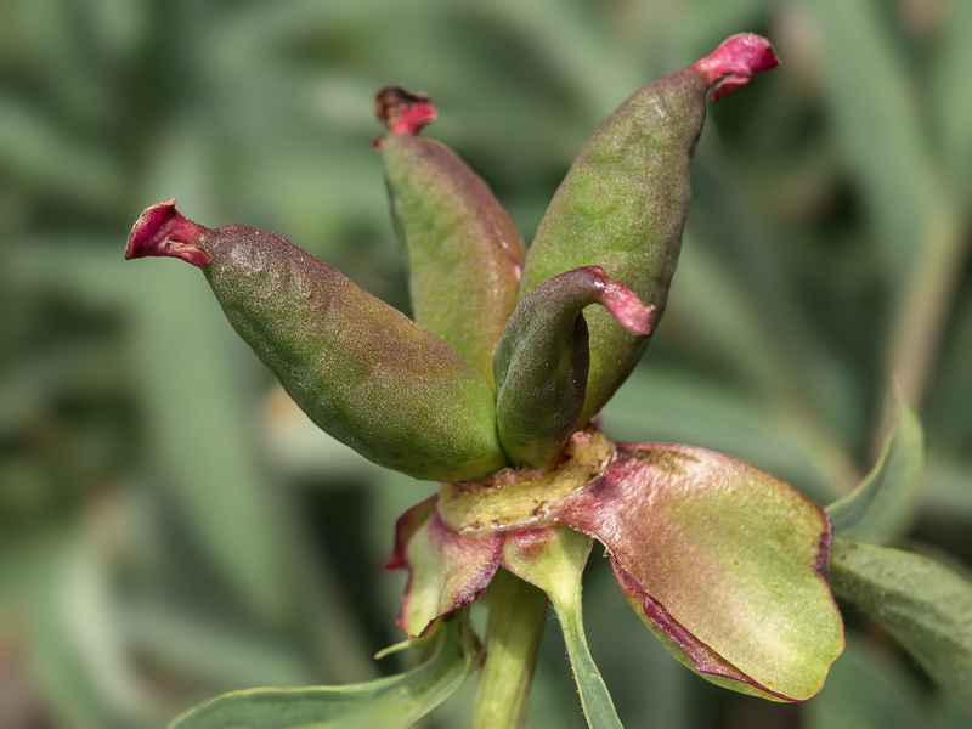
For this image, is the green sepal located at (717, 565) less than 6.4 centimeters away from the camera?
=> no
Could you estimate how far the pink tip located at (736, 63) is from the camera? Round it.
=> 15 centimeters
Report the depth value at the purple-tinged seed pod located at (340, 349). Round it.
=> 14 centimeters
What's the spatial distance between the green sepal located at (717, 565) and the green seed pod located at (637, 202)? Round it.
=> 3 centimeters
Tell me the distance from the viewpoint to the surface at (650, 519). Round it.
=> 15 centimeters
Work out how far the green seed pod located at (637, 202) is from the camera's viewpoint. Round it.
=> 15 centimeters
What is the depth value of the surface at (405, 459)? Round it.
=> 15 centimeters
